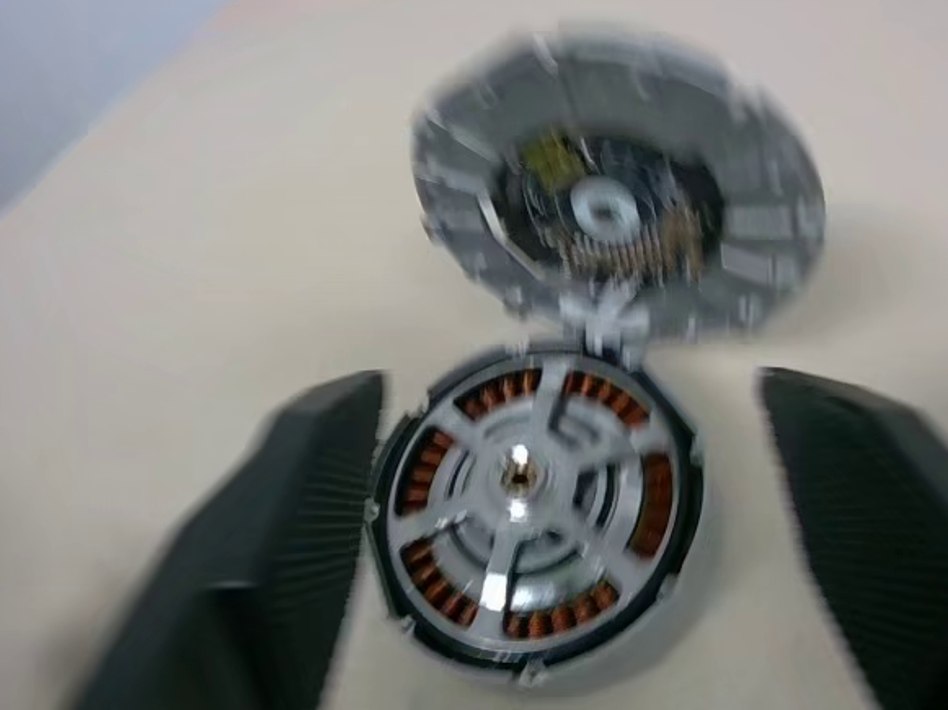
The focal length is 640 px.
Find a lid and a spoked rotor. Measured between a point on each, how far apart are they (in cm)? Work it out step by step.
Lid: at (622, 196), depth: about 16.7 cm
Spoked rotor: at (521, 488), depth: about 15.8 cm
Difference across the image: about 7.8 cm
Depth difference = 16.7 - 15.8 = 0.9 cm
Straight-line distance = sqrt(difference across the image^2 + depth difference^2) = sqrt(7.8^2 + 0.9^2) = 7.9 cm
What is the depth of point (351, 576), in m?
0.08
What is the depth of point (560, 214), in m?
0.18
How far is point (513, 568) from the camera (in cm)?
14.8
